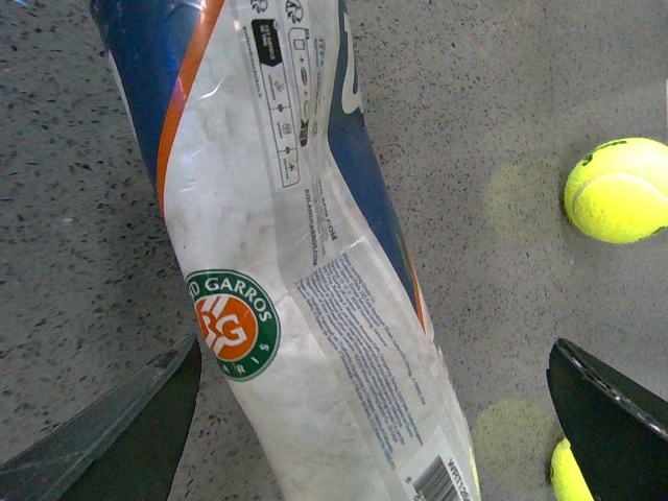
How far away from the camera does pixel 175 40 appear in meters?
0.084

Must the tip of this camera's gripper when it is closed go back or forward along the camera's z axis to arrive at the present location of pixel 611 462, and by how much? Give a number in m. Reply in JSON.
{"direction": "back", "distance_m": 0.020}

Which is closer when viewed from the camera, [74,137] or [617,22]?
[74,137]

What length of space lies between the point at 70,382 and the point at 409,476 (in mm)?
112

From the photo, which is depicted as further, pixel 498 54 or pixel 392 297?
pixel 498 54

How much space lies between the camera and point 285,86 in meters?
0.096

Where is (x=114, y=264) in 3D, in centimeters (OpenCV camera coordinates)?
(-7.6, 0.3, 14.2)

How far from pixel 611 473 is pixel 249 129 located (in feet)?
0.335

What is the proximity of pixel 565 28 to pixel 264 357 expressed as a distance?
1.046ft

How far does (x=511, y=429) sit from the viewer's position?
26.1 cm

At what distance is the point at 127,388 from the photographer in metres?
0.078

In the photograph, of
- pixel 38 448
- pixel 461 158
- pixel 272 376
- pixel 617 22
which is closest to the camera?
pixel 38 448

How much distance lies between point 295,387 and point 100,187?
97 millimetres

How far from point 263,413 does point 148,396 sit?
0.115 ft

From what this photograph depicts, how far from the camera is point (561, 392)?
95 mm

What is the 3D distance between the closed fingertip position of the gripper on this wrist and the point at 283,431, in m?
0.031

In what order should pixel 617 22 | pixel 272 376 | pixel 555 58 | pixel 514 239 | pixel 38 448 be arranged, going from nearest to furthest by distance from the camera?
pixel 38 448
pixel 272 376
pixel 514 239
pixel 555 58
pixel 617 22

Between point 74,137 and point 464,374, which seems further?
point 464,374

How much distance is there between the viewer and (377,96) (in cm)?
20.3

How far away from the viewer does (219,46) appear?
0.086m

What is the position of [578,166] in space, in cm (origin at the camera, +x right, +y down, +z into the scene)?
(15.9, -5.8, 26.9)

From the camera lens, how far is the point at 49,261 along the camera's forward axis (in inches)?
5.22

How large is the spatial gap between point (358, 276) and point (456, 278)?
0.130m

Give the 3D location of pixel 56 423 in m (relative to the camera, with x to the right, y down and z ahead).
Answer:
(-0.090, 0.055, 0.134)

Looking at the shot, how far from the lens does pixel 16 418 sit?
0.422 ft

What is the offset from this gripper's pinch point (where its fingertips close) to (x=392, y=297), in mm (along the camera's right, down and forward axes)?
(10, -10, 26)

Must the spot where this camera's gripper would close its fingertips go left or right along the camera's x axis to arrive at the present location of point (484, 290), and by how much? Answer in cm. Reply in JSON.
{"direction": "right", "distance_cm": 8.2}
